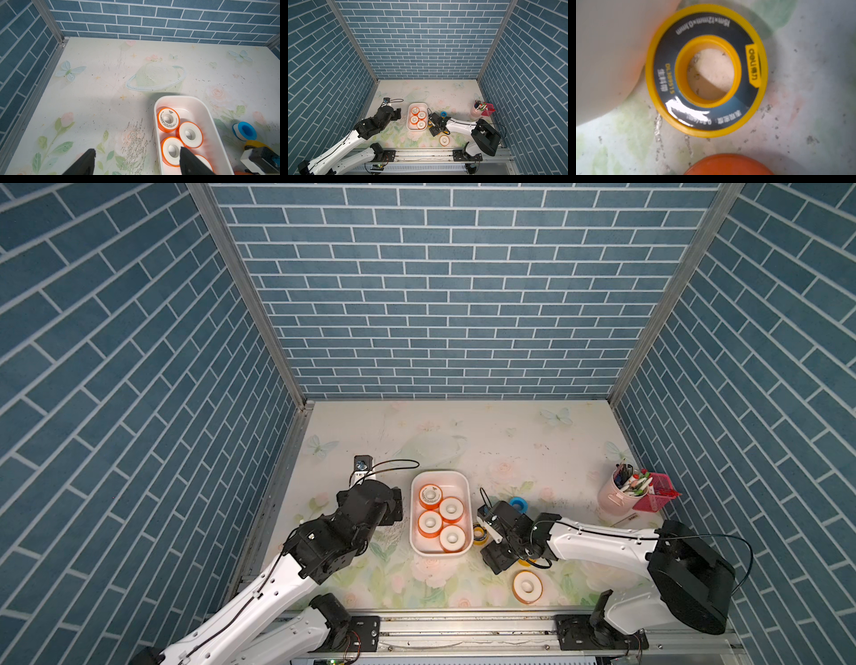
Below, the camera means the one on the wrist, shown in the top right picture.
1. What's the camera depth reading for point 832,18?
8.7 centimetres
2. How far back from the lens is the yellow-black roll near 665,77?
7.6 centimetres
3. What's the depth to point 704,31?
7.3 centimetres
